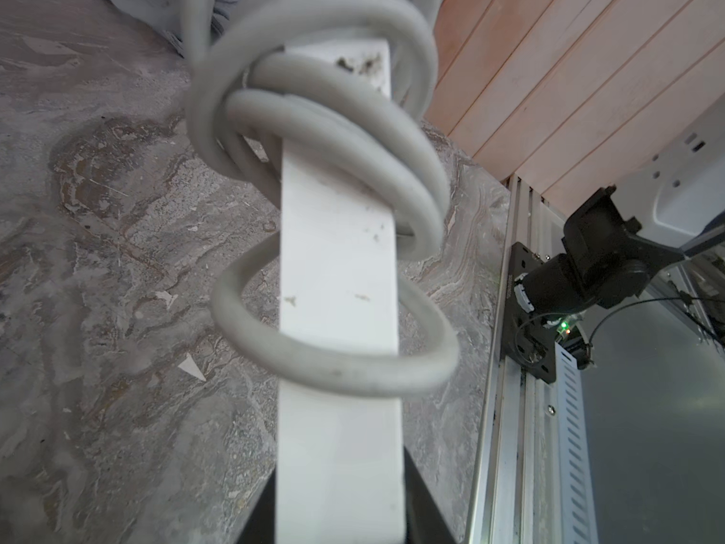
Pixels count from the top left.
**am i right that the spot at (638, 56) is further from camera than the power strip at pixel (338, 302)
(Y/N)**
Y.

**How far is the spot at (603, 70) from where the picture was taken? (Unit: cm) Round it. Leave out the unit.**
52

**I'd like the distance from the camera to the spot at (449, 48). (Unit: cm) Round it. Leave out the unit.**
56

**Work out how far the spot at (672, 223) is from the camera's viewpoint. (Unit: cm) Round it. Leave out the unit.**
29

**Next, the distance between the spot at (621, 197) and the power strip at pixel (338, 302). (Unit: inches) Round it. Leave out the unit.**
14

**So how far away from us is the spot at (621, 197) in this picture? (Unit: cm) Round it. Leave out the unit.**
32

